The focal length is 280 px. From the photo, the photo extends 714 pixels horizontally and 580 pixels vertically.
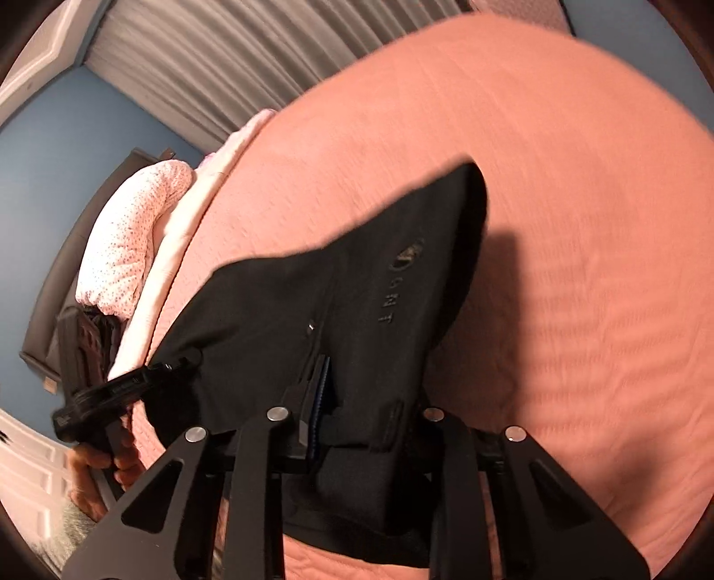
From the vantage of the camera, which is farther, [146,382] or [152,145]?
[152,145]

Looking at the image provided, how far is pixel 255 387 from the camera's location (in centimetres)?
19.3

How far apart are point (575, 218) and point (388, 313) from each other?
0.120 meters

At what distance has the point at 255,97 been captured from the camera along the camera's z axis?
141.1cm

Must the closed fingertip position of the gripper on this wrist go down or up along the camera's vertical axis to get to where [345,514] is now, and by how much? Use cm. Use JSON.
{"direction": "down", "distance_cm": 2.8}

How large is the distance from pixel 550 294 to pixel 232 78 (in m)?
2.041

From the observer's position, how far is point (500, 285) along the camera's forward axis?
0.407ft

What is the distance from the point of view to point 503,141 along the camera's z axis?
168 mm

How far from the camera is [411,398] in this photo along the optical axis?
73 millimetres

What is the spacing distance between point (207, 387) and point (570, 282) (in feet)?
0.940

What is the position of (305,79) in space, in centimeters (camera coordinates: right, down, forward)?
(-30.7, -132.1, 130.1)

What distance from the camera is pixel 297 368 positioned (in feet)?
0.582

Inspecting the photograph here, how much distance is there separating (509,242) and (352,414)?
0.119 metres

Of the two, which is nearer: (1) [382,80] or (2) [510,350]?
(2) [510,350]

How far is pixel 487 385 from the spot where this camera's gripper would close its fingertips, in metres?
0.062

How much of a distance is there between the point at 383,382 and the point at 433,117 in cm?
28.1

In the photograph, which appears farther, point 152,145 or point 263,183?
point 152,145

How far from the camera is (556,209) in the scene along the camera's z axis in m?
0.120

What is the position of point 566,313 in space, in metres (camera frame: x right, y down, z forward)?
(0.096, 0.009, 0.096)

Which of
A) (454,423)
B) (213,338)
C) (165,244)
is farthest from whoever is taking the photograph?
(165,244)

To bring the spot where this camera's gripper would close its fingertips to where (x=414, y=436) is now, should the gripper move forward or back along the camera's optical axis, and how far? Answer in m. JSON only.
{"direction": "back", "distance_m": 0.057}

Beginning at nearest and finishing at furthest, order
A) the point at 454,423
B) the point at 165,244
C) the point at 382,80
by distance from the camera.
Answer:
the point at 454,423
the point at 382,80
the point at 165,244

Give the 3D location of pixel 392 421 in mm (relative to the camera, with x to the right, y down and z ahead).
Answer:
(10, 36, 70)

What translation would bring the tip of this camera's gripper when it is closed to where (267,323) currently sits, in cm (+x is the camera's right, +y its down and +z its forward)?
(-7.5, -1.0, 9.4)

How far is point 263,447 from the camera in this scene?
6.1cm

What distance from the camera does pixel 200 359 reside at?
24.4 centimetres

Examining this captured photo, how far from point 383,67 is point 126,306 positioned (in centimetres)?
110.0
